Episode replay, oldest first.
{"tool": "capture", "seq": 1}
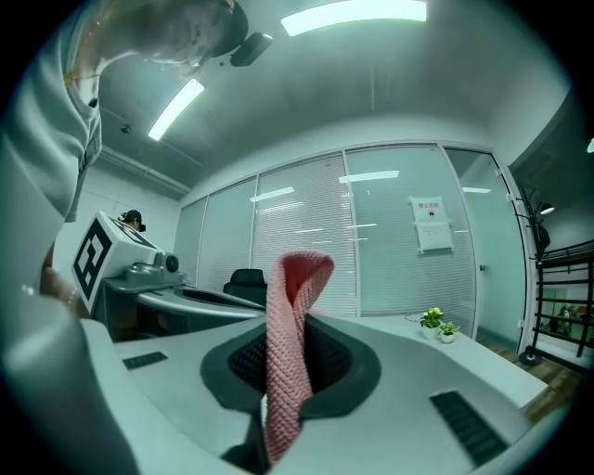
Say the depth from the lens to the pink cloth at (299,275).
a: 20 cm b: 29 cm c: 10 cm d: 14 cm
c
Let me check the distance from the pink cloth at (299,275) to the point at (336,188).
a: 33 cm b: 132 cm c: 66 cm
b
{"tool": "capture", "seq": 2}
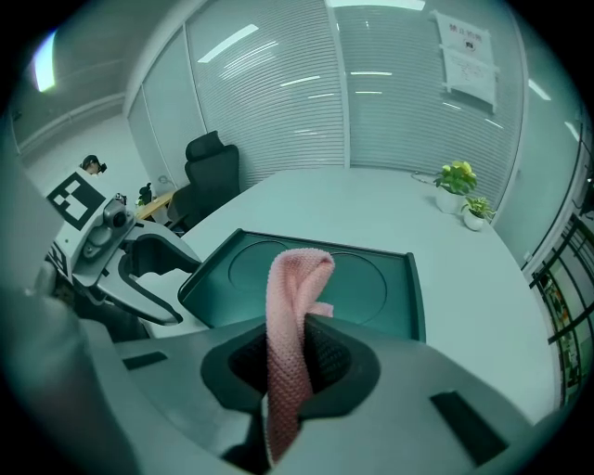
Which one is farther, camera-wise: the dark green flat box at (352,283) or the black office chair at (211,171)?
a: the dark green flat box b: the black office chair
b
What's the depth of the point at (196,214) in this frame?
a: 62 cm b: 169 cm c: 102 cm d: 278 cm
c
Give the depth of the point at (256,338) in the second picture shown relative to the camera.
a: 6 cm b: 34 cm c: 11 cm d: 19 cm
a
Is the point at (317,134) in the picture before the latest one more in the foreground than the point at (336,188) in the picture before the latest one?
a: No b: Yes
a
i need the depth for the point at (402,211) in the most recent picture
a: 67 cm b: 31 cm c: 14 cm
b
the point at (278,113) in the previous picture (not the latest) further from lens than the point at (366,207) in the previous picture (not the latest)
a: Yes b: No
a
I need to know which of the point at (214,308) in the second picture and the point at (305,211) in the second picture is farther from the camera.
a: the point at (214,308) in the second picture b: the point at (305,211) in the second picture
b
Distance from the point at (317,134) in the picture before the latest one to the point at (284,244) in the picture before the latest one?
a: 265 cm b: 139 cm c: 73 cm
b
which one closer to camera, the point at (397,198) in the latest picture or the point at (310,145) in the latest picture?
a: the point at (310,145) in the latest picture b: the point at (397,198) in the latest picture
b
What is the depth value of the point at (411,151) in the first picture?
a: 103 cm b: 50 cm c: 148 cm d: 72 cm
a
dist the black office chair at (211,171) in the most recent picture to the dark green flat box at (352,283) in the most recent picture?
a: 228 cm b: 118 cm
b
